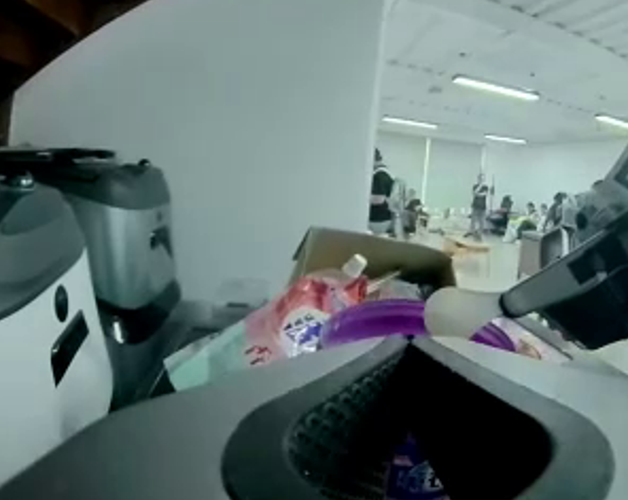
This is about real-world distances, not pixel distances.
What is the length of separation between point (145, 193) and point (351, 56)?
103.7 centimetres

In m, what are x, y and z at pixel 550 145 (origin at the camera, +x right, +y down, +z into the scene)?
(4.046, -1.705, 4.321)

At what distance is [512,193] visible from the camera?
15.094ft

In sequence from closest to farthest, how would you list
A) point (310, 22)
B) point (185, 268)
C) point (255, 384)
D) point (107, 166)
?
point (255, 384), point (107, 166), point (310, 22), point (185, 268)

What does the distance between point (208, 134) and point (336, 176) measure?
594 millimetres

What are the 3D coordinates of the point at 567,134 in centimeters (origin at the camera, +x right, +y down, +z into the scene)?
(410.4, -177.5, 391.8)

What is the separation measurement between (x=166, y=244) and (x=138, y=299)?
9.85 inches

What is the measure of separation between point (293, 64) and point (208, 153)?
1.762ft

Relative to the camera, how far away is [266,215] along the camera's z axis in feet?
4.835

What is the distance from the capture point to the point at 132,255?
0.982 metres

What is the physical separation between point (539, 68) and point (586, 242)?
12.398 ft

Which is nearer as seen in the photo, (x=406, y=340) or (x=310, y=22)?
(x=406, y=340)

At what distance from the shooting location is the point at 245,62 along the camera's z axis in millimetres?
1259

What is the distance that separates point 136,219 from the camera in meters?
0.972

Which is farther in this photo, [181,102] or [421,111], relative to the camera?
[421,111]

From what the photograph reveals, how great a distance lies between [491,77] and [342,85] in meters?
2.966

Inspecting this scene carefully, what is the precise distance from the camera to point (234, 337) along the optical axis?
381mm

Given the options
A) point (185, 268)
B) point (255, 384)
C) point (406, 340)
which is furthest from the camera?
point (185, 268)

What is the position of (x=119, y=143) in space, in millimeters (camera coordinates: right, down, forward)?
(-862, -418, 1312)

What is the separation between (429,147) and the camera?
15.385ft

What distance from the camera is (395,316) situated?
0.344 meters

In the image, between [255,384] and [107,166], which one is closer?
[255,384]

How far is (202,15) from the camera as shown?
1.174m
